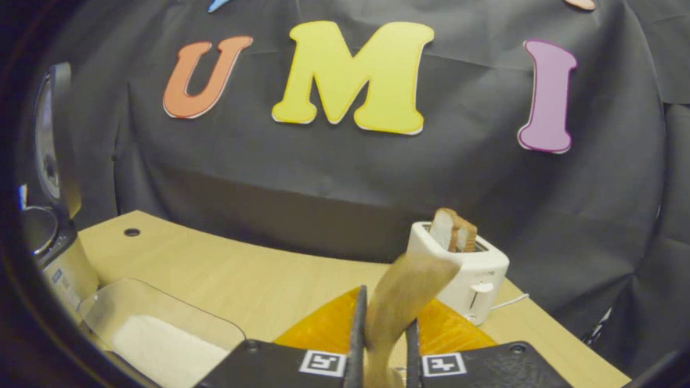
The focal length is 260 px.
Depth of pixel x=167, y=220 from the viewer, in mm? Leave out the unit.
742
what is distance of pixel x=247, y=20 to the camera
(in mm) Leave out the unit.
582
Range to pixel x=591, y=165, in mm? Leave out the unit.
426
